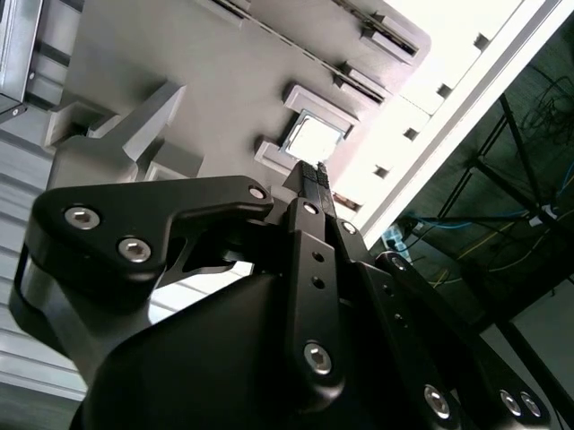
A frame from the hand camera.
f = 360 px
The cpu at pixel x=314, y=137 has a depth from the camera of 26.9 cm.
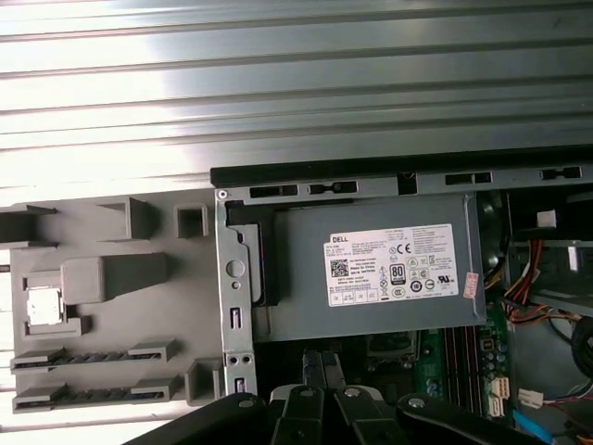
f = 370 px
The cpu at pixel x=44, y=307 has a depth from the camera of 35.0 cm.
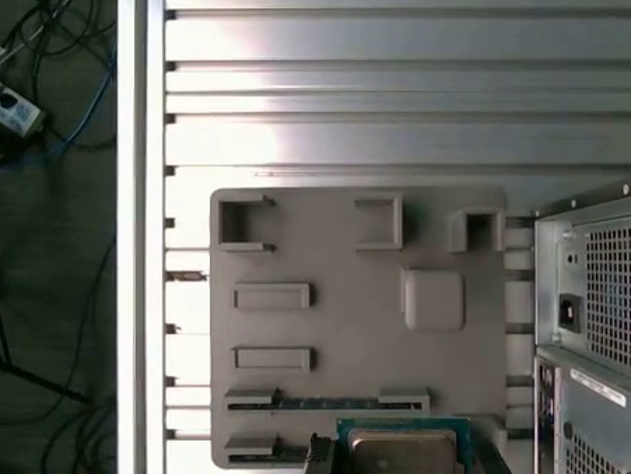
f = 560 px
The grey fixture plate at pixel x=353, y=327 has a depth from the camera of 40.6 cm.
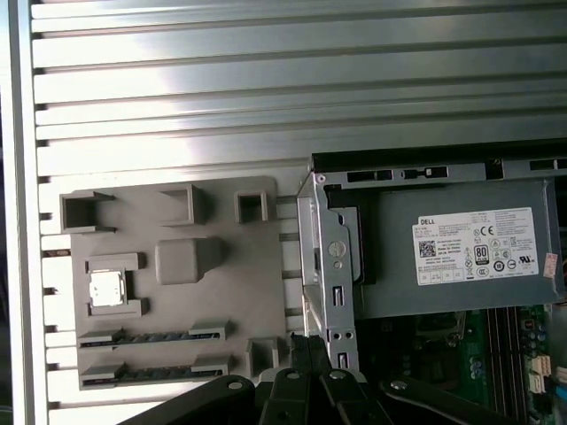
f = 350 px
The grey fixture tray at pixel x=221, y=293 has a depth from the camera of 36.6 cm.
